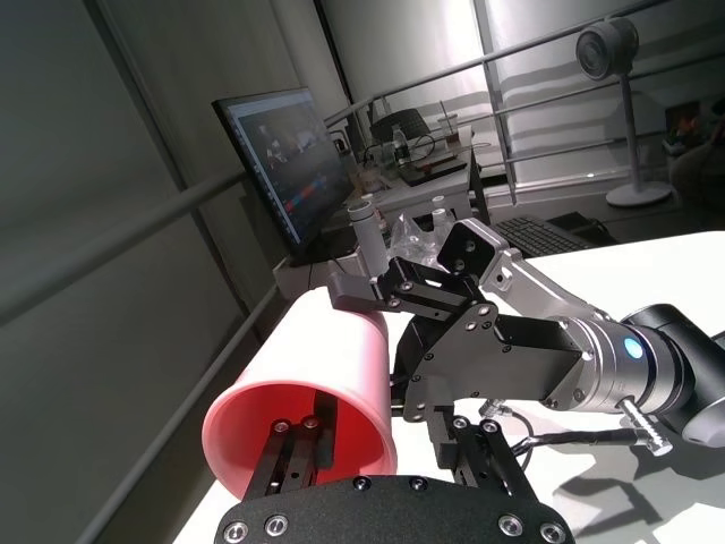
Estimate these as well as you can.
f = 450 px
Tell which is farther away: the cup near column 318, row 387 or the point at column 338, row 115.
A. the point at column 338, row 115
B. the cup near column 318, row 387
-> A
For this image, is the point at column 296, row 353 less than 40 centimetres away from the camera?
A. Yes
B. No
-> A
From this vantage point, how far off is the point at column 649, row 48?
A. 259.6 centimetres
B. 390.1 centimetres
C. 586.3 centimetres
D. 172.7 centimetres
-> A
